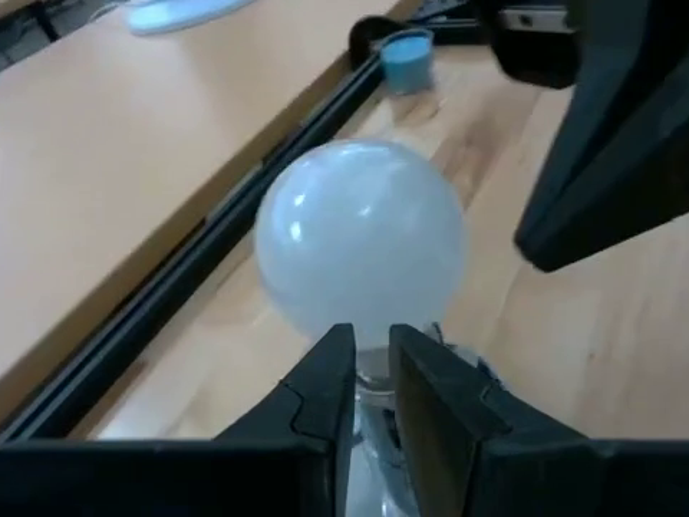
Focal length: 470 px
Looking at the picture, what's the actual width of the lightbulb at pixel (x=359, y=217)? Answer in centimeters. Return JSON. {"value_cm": 5.7}
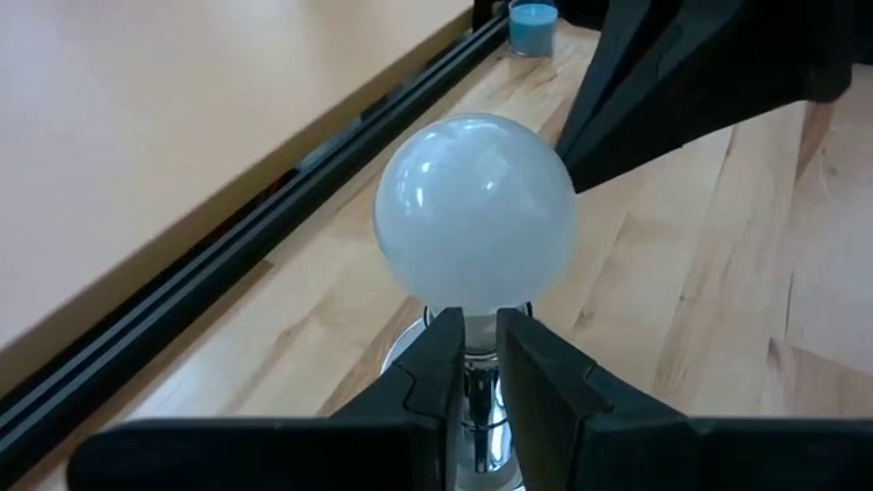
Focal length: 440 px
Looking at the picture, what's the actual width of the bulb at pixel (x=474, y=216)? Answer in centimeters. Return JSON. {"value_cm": 5.0}
